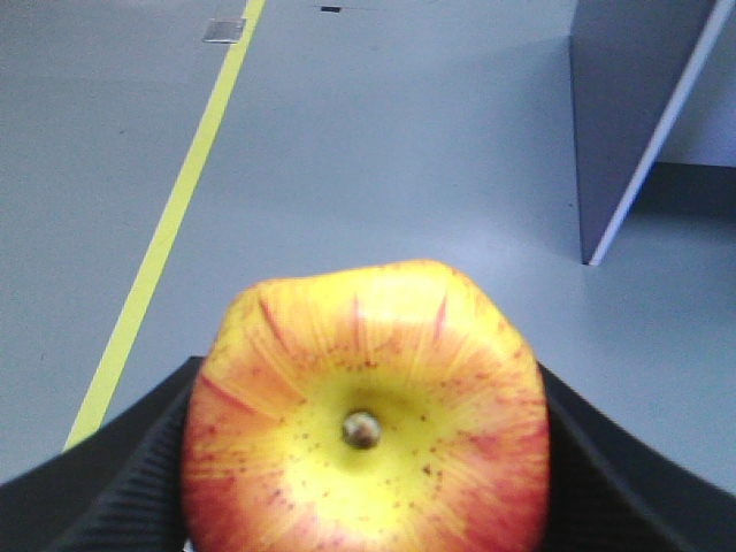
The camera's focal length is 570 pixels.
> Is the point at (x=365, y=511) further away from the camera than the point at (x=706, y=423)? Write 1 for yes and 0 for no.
0
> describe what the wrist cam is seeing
A red and yellow apple fills the lower middle of the view between dark gripper parts, above a grey-blue floor with a yellow line and a dark panel at the upper right.
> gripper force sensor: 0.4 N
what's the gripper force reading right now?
0.4 N
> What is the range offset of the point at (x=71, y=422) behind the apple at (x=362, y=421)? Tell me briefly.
Roughly 42.5 inches.
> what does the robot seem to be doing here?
Gripping or carrying a piece of fruit.
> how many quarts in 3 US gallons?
3 US gallons is 12 quarts.
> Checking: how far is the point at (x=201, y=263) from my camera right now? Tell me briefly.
About 53.3 inches from the camera.
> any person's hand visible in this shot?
No, none visible.
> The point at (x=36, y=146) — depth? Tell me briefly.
Around 63.0 inches.
